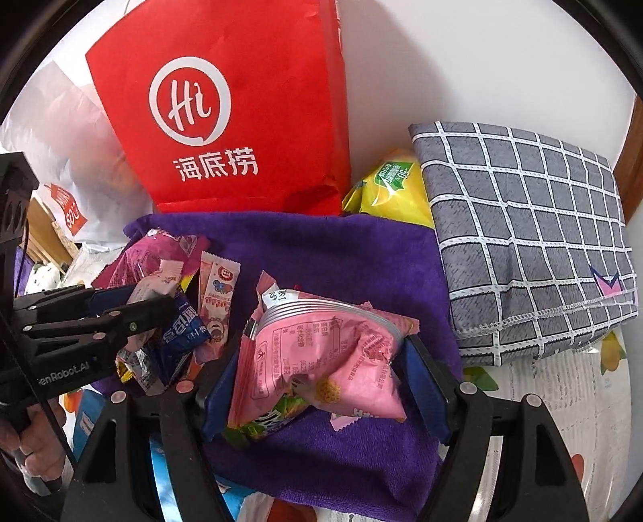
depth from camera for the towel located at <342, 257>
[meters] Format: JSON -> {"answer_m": 0.212}
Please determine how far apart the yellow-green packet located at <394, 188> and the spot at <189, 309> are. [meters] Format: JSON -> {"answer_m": 0.194}
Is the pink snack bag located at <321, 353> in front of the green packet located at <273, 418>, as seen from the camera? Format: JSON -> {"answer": true}
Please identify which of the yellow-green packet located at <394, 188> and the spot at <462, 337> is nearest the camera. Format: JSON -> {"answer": "spot at <462, 337>"}
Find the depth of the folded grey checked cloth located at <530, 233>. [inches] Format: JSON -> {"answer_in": 6.5}
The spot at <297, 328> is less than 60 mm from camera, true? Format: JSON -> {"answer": false}
